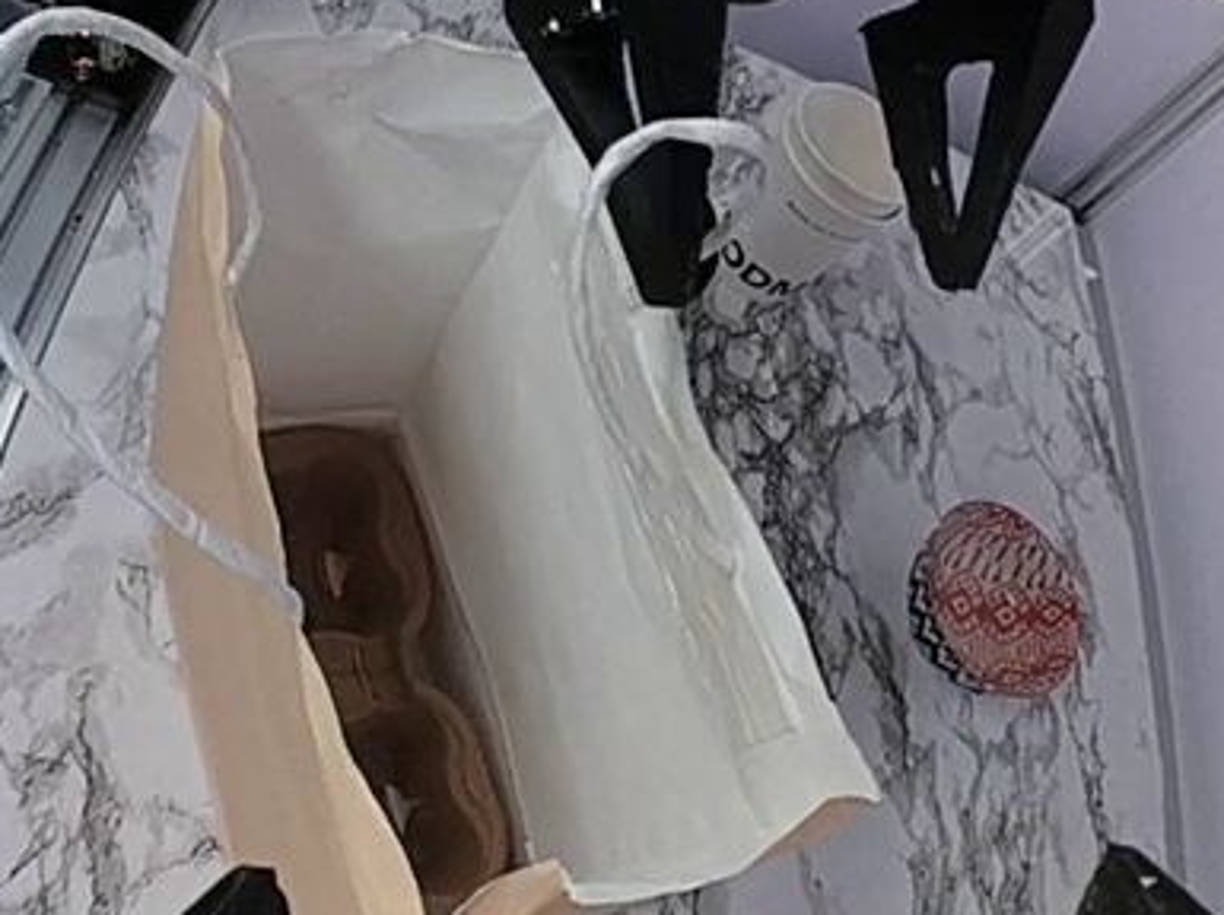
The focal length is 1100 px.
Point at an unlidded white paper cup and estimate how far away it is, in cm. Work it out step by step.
Position in the image: (825, 198)
Endpoints: (764, 187), (867, 237)
Span in the image = √((867 - 764)² + (237 - 187)²) = 114 px
Physical span ≈ 6.4 cm
Depth = focal length · physical span / span in the image = 1100 · 6.4 / 114 = 61.8 cm
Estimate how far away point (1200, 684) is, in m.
0.687
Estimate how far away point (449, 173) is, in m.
0.344
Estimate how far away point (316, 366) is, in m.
0.416
